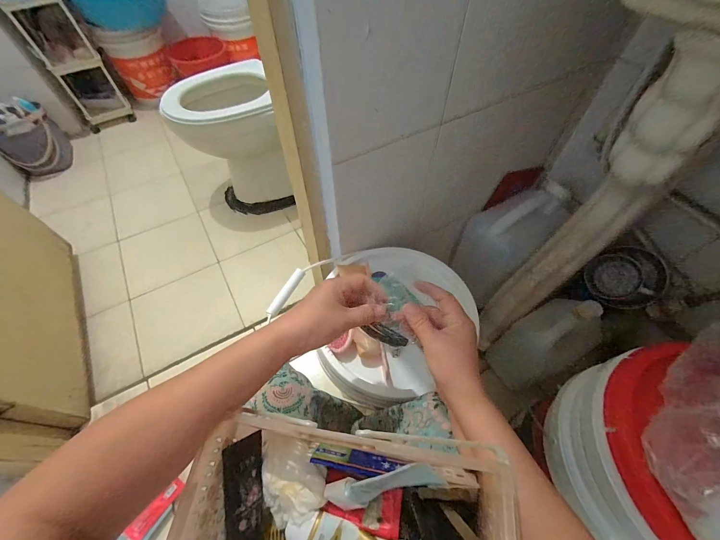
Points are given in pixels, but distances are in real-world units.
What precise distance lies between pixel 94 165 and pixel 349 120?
5.158ft

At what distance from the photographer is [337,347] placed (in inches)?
19.86

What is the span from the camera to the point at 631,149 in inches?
17.04

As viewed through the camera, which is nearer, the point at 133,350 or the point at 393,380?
the point at 393,380

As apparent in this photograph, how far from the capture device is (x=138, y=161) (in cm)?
138.6

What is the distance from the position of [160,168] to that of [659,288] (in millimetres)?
1779

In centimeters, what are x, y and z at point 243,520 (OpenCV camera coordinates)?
(-10.9, 23.6, 28.5)

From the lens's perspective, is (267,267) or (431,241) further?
(267,267)

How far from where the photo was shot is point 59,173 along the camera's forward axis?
133.8 cm

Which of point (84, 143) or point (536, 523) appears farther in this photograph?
point (84, 143)

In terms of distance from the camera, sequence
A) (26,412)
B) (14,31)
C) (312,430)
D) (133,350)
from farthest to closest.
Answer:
(14,31)
(133,350)
(26,412)
(312,430)

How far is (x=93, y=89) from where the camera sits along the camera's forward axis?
148.2cm

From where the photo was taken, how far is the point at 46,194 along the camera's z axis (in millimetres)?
1287

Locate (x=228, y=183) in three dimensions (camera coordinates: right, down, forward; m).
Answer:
(-0.578, -0.378, 1.325)

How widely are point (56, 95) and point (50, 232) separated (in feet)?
2.920

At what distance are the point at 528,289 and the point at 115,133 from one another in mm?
1969

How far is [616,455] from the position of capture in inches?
14.57

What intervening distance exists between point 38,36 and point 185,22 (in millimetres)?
610

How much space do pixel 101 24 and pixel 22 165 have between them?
73.0cm

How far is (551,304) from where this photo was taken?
2.304ft

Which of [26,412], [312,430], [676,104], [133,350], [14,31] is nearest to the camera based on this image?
[312,430]

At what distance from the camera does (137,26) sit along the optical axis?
1457 millimetres

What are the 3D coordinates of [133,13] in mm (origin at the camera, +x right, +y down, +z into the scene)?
(-1066, -1208, 1425)
